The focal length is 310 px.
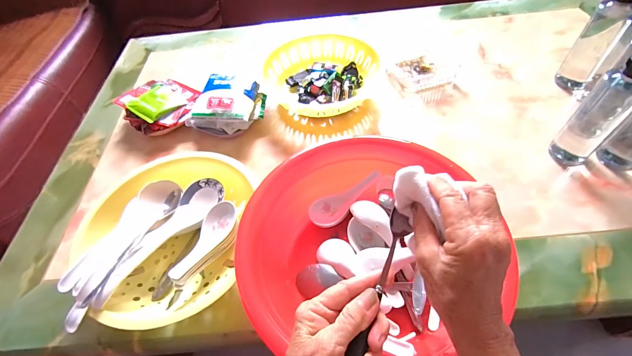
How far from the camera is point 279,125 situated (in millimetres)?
602

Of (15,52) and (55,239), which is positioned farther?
(15,52)

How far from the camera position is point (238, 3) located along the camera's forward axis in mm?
1214

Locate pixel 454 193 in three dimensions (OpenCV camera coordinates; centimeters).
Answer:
(11.0, 1.2, 24.6)

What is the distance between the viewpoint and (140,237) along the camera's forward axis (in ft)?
1.369

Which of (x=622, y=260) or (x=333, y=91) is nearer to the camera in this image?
(x=622, y=260)

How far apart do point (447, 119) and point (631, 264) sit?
0.339 m

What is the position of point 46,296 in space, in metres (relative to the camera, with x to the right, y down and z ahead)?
(-0.386, 0.170, 0.444)

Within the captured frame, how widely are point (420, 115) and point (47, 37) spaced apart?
4.273 ft

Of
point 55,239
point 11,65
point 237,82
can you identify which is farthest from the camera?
point 11,65

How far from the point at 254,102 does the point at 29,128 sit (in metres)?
0.782

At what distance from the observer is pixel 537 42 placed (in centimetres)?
70.9

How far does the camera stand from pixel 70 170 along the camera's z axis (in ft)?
1.917

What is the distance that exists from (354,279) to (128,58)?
843 millimetres

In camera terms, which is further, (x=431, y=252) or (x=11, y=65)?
(x=11, y=65)

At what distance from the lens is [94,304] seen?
1.166 feet

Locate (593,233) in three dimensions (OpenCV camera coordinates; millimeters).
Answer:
(383, 76, 427)

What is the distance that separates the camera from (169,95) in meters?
0.632

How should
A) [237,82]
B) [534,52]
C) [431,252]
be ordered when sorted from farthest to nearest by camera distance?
1. [534,52]
2. [237,82]
3. [431,252]

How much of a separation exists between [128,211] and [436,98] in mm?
590

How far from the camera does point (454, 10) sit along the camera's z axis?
80.1 centimetres

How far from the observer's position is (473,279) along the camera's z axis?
0.219 metres

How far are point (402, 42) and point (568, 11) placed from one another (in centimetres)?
44.1
